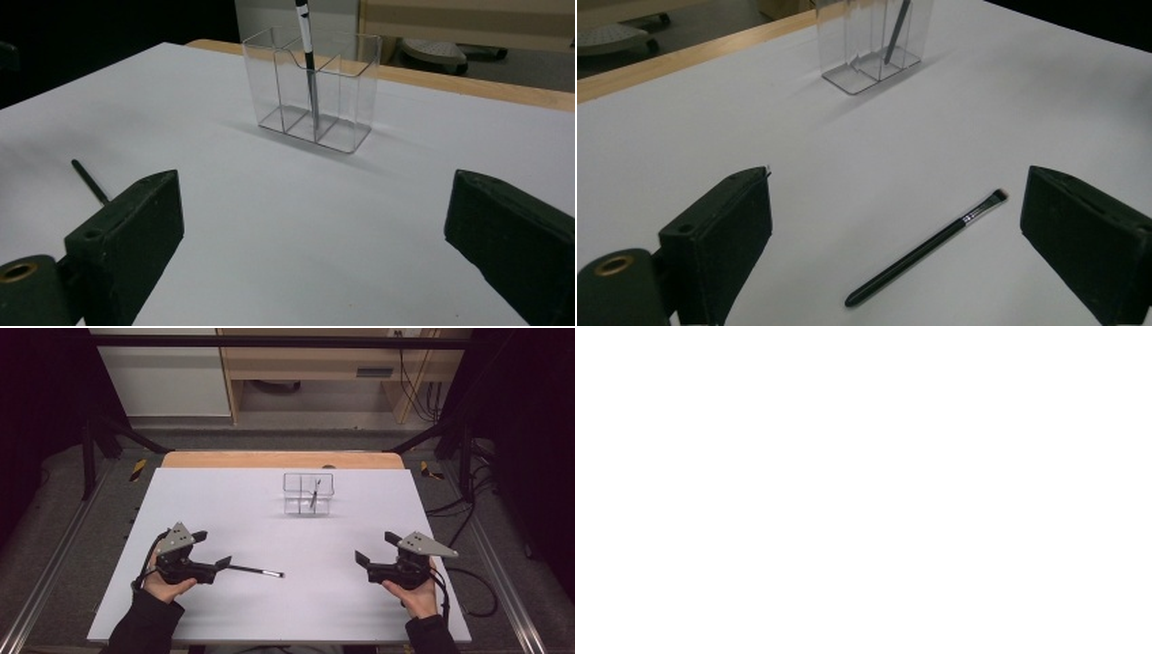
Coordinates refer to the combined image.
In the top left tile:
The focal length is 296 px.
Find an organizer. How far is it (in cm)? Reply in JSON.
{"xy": [319, 95], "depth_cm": 27.9}
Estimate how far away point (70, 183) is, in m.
0.31
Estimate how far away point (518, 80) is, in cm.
157.3
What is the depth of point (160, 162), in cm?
32.6
